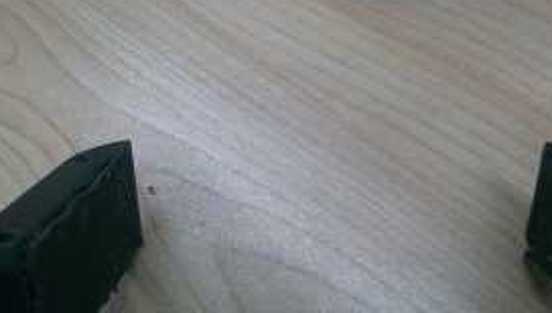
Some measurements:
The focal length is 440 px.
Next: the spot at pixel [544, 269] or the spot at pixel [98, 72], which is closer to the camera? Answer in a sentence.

The spot at pixel [544, 269] is nearer.

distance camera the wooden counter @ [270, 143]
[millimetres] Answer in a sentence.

The camera is 108 mm from the wooden counter @ [270, 143].

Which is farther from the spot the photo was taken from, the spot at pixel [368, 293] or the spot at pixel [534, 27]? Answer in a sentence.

The spot at pixel [534, 27] is further away.

